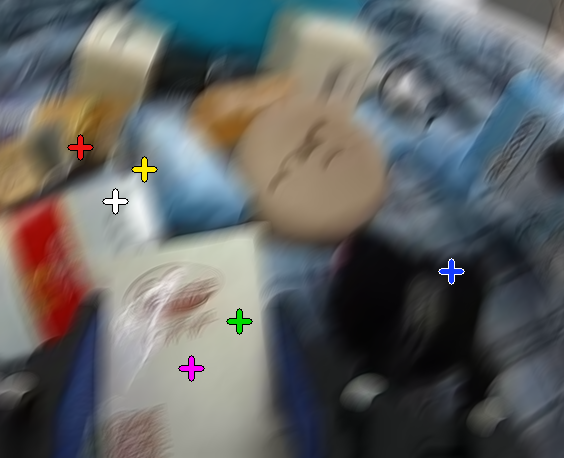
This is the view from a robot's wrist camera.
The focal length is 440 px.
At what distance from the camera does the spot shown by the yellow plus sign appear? 20.1 centimeters.
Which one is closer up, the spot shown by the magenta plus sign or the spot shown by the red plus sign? The spot shown by the magenta plus sign.
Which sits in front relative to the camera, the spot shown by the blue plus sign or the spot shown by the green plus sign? The spot shown by the green plus sign.
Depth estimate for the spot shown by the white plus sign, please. 15.7 centimeters.
